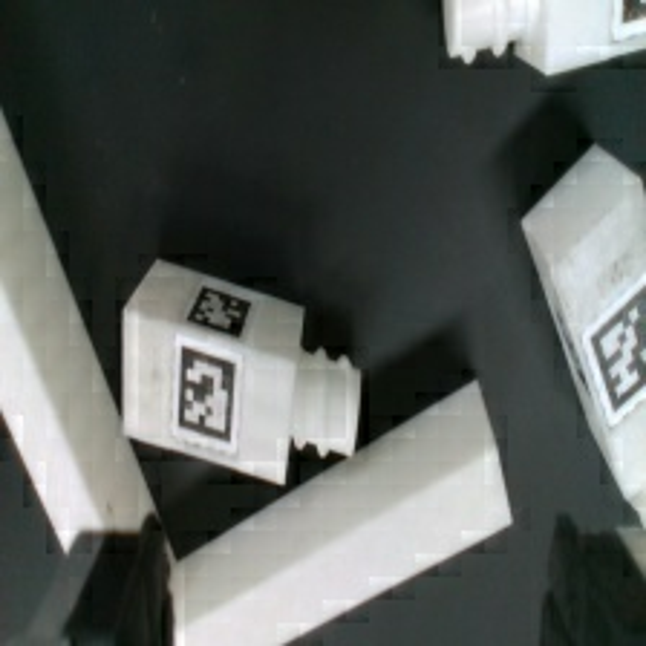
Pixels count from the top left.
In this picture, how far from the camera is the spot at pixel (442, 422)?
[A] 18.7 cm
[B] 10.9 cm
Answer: A
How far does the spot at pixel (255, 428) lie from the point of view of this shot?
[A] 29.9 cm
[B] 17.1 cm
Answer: B
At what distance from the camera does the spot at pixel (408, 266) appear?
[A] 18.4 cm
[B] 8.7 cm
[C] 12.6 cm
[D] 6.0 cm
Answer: A
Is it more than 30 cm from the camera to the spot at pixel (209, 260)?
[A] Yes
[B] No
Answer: B
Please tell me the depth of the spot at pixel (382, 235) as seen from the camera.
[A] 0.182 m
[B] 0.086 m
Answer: A
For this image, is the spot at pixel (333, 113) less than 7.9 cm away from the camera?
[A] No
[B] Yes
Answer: A
